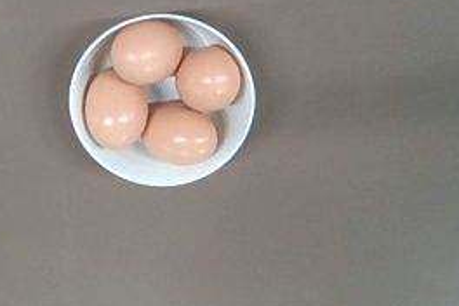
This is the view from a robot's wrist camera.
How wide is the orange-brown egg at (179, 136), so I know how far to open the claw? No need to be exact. 5 cm.
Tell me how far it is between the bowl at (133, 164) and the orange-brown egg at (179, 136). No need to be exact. 4 cm.
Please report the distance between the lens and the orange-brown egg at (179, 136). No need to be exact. 44 cm.
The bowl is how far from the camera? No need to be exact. 46 cm.
